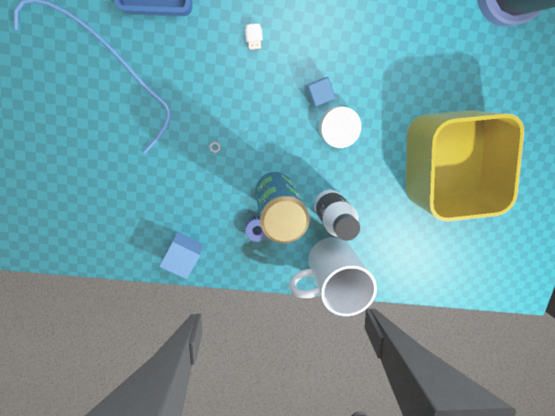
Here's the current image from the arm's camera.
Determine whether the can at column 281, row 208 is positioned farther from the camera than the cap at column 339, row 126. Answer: No.
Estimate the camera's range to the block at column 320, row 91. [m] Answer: 0.481 m.
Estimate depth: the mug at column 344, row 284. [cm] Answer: 56.5 cm.
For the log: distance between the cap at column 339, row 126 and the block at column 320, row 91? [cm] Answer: 5.2 cm.
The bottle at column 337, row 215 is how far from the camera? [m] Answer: 0.470 m.
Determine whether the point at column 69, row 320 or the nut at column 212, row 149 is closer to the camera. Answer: The nut at column 212, row 149.
